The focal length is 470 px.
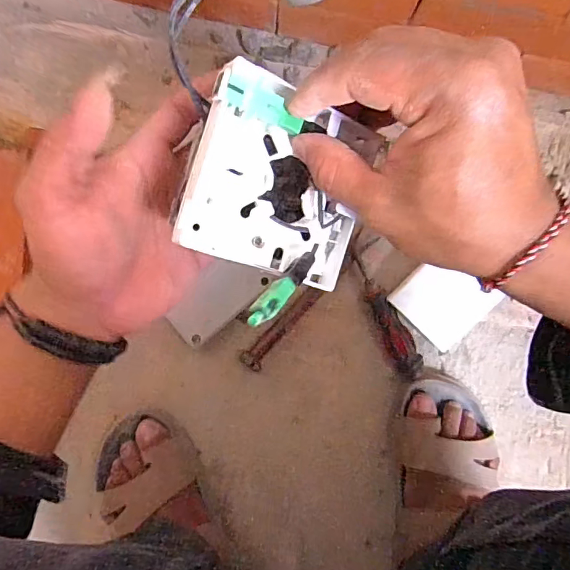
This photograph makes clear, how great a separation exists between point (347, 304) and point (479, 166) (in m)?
0.33

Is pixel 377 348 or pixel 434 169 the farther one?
pixel 377 348

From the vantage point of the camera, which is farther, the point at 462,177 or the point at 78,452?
the point at 78,452

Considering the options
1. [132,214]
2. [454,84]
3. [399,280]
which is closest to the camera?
[454,84]

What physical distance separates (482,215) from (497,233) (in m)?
0.01

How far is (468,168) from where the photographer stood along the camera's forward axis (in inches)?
6.84

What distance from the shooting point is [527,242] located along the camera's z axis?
187 mm

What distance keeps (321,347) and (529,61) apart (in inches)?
13.65

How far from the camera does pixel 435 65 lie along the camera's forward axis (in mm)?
169

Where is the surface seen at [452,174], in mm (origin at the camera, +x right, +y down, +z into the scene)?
(62, -41, 175)

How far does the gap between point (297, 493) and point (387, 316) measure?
218 millimetres

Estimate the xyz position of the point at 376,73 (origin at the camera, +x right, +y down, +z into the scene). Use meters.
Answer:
(0.035, -0.080, 0.179)

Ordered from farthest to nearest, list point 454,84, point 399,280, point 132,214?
1. point 399,280
2. point 132,214
3. point 454,84

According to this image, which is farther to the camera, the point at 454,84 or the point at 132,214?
the point at 132,214

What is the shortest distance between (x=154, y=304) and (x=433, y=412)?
0.33 m

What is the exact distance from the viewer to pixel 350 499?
509 mm

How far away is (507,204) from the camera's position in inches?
7.15

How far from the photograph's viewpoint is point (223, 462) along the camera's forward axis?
505mm

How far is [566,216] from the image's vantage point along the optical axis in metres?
0.19

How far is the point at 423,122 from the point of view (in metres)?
0.18

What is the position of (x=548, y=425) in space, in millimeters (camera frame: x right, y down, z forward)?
(285, 151, 508)

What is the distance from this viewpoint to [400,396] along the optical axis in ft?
1.60

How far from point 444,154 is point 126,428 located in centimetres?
43.1
